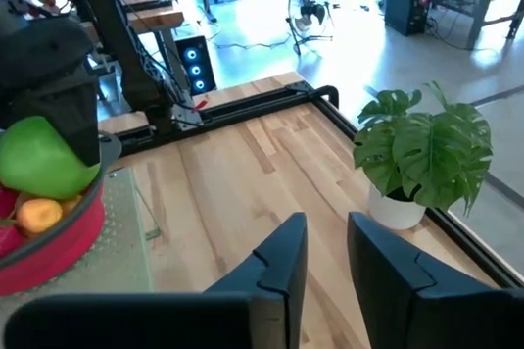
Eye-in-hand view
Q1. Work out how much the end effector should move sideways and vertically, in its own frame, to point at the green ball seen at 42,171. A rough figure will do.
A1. Left by 24 centimeters, then down by 4 centimeters.

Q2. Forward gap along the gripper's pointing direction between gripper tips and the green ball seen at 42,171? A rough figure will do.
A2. 16 centimeters.

